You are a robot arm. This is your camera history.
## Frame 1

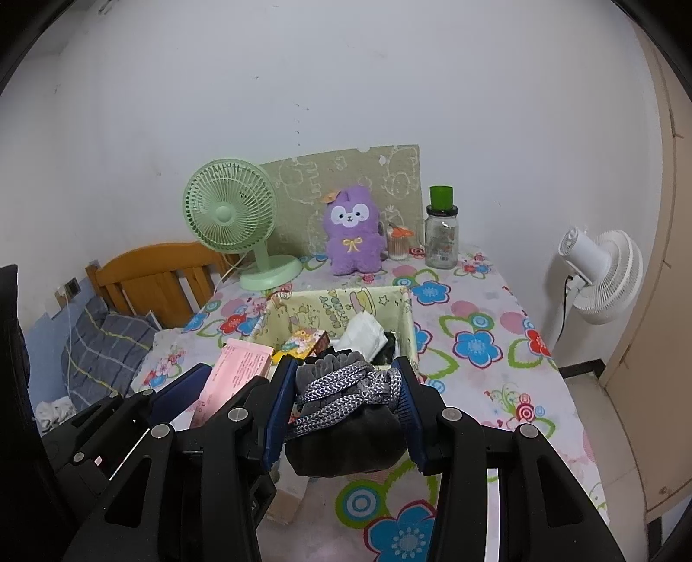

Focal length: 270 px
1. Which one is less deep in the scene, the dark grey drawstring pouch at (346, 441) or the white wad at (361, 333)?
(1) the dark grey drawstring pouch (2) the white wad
(1)
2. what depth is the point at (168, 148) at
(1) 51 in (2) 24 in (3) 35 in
(2)
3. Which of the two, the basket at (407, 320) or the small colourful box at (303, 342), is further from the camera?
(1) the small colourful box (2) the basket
(1)
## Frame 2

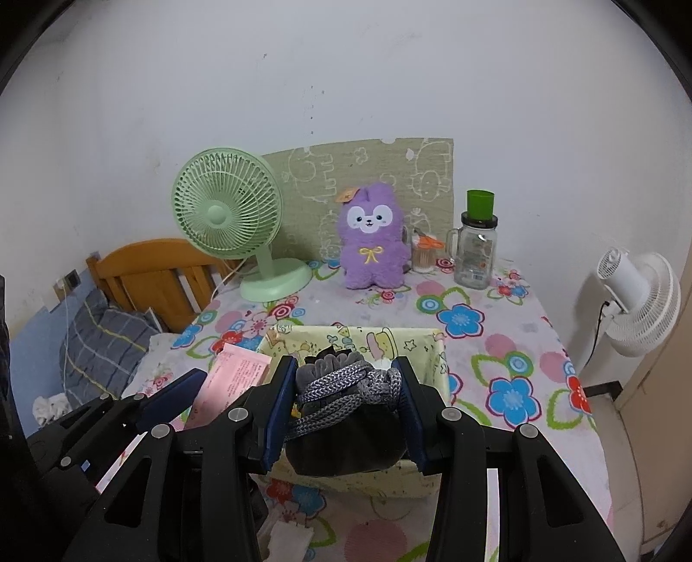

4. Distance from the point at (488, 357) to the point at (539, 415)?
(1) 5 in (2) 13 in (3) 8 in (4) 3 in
(1)
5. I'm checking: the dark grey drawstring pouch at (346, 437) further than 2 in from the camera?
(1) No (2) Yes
(2)
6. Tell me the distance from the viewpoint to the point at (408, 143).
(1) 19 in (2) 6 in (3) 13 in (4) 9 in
(1)
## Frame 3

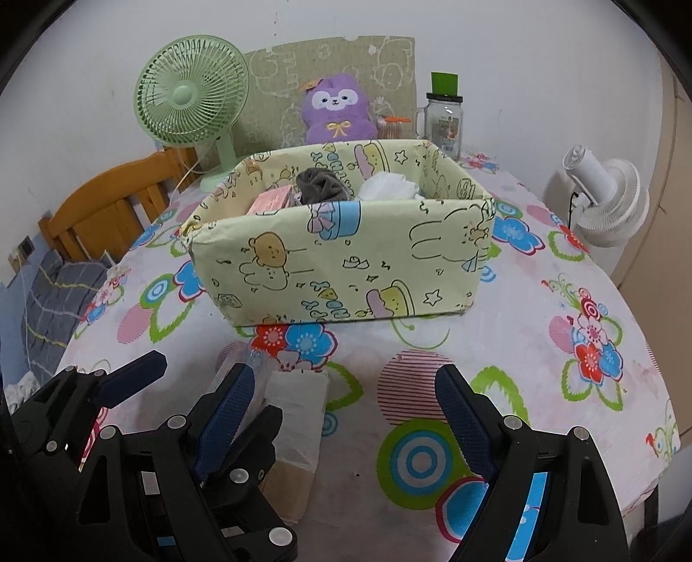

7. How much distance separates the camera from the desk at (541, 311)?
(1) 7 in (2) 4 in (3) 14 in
(1)
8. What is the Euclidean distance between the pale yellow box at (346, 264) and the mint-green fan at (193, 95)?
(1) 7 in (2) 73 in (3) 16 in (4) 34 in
(3)
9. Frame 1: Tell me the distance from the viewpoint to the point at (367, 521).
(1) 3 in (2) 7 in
(2)
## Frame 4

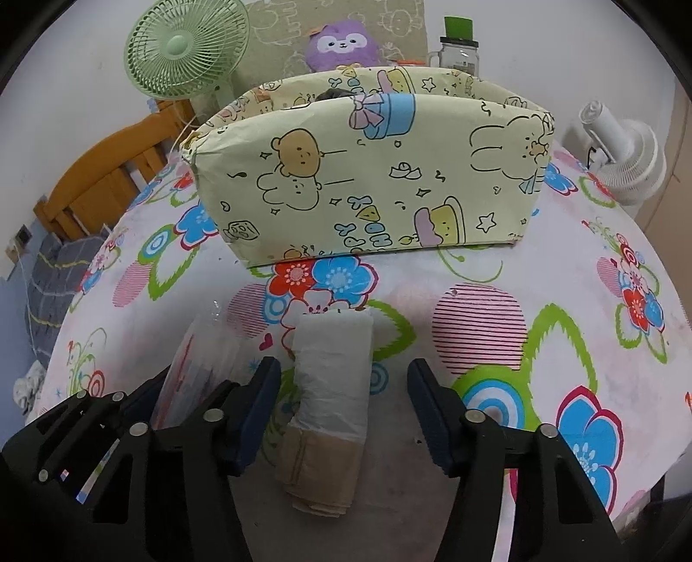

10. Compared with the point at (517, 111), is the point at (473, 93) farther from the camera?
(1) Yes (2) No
(1)
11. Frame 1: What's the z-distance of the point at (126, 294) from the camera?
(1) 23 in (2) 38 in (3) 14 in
(2)
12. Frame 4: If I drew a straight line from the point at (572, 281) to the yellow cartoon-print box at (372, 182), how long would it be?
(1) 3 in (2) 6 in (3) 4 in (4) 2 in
(2)
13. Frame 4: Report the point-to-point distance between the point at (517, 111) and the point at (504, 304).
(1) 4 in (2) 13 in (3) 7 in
(1)
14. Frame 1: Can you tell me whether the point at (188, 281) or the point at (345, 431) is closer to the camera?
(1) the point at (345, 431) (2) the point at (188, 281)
(1)
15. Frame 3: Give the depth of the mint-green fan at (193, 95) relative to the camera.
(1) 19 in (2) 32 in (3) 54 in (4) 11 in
(4)
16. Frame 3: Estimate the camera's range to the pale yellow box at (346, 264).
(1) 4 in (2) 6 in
(2)
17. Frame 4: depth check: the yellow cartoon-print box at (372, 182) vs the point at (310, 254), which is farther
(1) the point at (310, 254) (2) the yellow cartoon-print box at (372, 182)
(1)
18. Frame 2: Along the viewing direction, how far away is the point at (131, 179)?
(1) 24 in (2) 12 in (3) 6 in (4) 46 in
(1)
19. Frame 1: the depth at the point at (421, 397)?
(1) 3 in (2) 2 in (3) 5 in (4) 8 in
(1)
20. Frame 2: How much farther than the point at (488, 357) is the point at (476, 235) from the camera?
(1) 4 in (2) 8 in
(1)
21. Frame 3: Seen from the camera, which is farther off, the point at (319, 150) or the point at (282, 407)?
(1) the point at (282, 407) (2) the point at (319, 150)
(2)
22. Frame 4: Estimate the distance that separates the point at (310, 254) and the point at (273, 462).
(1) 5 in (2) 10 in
(1)
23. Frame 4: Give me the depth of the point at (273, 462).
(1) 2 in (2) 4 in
(2)
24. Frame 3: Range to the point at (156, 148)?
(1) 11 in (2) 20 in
(2)
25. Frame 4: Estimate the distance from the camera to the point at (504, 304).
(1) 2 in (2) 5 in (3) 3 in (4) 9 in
(2)
